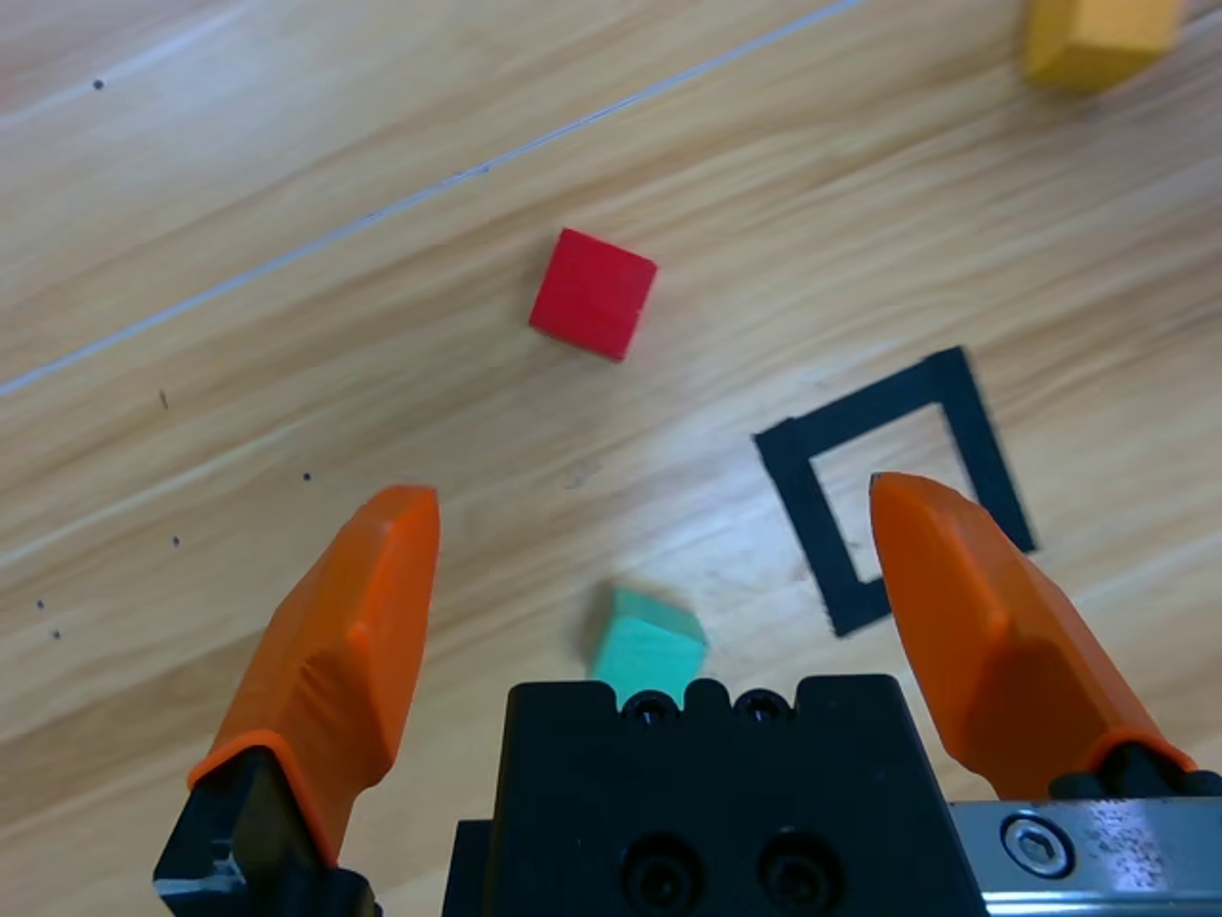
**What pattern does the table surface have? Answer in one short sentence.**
The table has a light brown wood grain pattern.

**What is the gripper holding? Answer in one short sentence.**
The gripper is not holding anything.

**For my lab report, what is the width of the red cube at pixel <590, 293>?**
About 1.6 inches.

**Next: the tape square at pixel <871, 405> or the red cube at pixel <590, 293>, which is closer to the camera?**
The red cube.

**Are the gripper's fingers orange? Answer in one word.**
Yes

